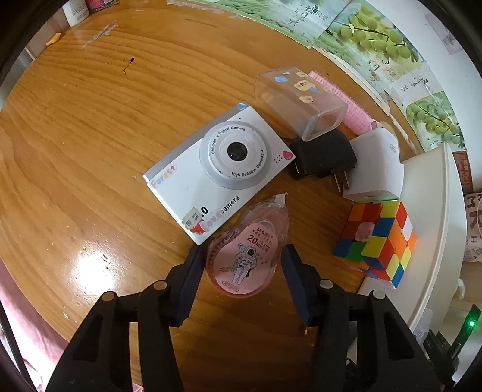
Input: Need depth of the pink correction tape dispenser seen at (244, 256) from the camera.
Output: 105 mm.
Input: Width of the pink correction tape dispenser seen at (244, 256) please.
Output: 38 mm.
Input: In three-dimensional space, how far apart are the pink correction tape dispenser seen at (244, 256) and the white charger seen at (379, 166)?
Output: 119 mm.
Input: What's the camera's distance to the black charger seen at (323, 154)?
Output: 125 mm.
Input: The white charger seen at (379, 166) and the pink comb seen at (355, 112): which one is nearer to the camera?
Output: The white charger.
